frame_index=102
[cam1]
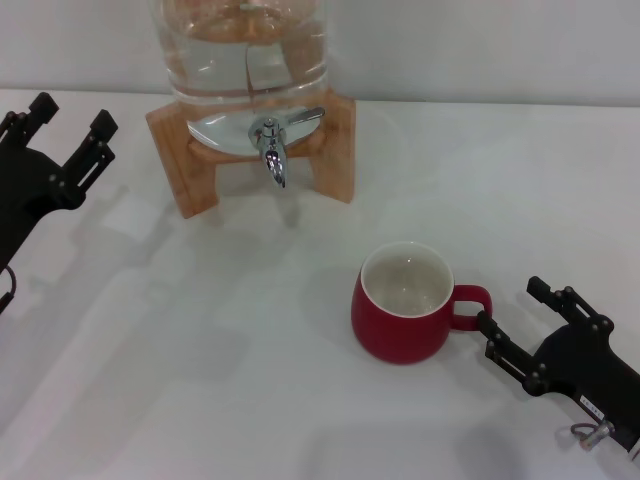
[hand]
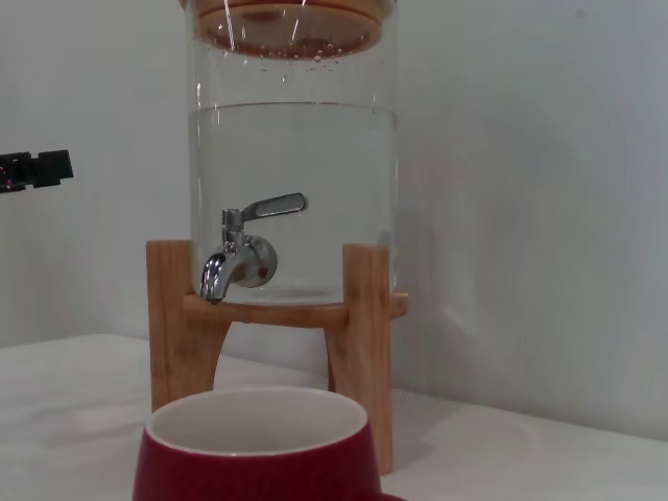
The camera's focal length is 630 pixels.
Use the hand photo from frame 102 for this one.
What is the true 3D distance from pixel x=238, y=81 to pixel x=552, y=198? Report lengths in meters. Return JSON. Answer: {"value_m": 0.257}
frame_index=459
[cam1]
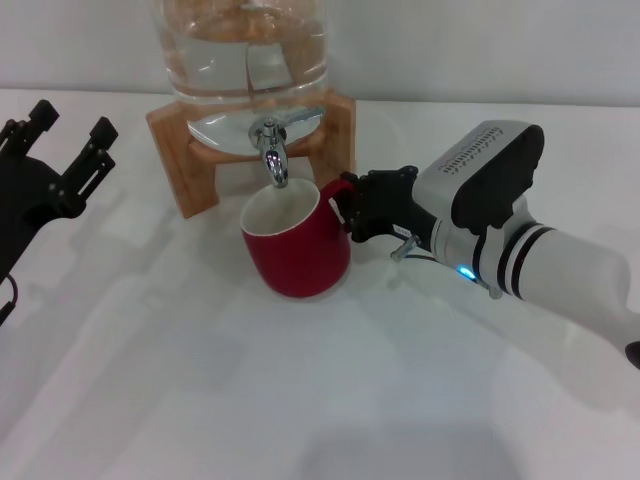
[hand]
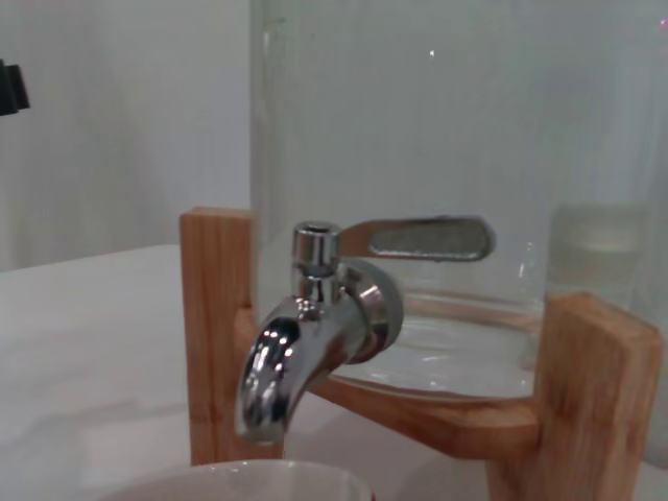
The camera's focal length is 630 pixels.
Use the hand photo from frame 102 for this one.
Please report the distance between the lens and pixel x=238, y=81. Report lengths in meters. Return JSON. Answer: {"value_m": 0.404}
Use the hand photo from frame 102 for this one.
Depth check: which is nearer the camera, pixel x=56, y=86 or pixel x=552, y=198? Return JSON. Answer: {"value": "pixel x=552, y=198"}
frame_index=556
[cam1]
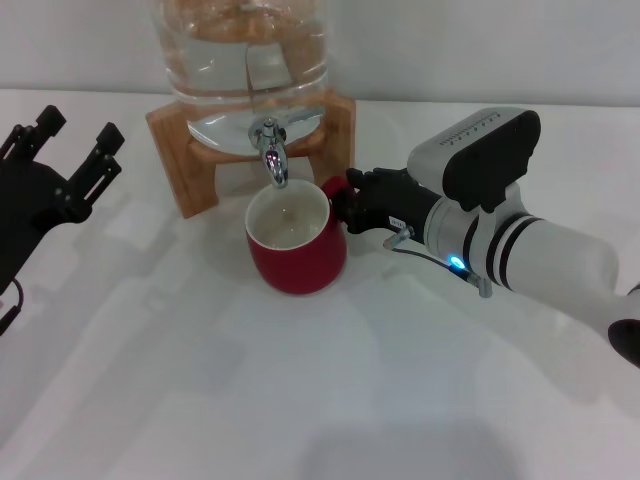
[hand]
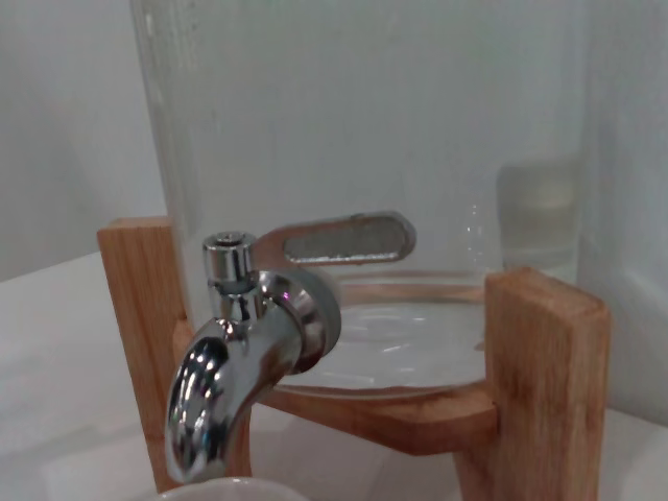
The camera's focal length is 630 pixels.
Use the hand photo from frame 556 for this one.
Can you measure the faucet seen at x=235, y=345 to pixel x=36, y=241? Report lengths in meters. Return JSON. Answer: {"value_m": 0.804}
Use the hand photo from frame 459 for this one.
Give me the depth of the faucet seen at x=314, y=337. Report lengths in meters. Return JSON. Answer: {"value_m": 0.177}
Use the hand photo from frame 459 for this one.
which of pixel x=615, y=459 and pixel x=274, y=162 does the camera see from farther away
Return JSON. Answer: {"value": "pixel x=274, y=162"}
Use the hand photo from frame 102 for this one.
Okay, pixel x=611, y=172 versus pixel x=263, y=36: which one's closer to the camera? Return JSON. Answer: {"value": "pixel x=263, y=36"}
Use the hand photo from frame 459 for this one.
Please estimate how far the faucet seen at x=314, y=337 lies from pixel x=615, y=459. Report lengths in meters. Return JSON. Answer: {"value_m": 0.092}
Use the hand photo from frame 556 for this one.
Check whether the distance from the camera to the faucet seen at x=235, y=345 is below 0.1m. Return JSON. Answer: {"value": false}
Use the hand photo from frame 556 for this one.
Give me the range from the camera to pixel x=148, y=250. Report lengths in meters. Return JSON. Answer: {"value_m": 0.254}
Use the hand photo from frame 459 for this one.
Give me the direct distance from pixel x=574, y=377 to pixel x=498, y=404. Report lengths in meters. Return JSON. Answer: {"value_m": 0.031}
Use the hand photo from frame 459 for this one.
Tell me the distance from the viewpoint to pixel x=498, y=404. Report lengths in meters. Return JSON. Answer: {"value_m": 0.208}
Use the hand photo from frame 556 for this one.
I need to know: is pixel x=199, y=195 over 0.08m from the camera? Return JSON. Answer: {"value": true}
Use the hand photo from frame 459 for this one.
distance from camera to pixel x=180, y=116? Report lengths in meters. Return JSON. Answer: {"value_m": 0.677}
